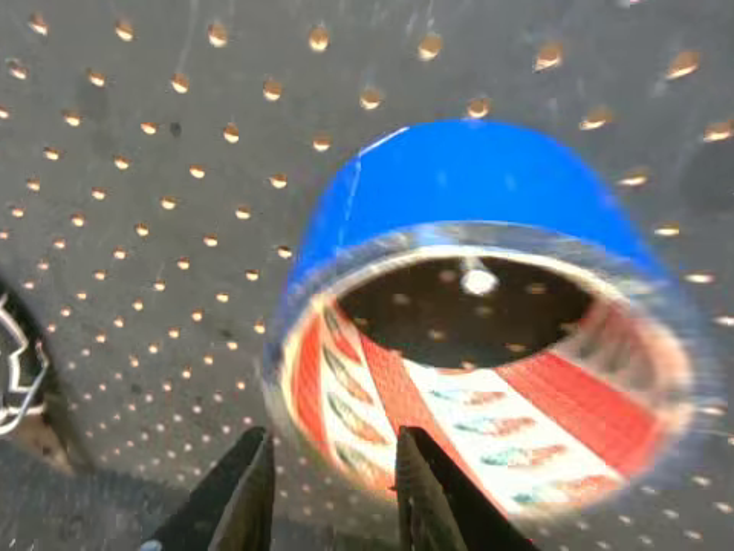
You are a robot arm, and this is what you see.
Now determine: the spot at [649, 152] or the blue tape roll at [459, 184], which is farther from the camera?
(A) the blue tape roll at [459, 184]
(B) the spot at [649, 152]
(B) the spot at [649, 152]
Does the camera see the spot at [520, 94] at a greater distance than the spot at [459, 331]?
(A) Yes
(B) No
(B) No
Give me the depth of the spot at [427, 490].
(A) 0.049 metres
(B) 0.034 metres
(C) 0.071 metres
(C) 0.071 metres
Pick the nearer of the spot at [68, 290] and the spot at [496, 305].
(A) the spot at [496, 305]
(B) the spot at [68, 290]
(A) the spot at [496, 305]
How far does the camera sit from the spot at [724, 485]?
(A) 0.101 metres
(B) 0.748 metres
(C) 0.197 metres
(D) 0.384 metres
(C) 0.197 metres
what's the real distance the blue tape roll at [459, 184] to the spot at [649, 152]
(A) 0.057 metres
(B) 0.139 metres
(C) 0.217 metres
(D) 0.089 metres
(A) 0.057 metres
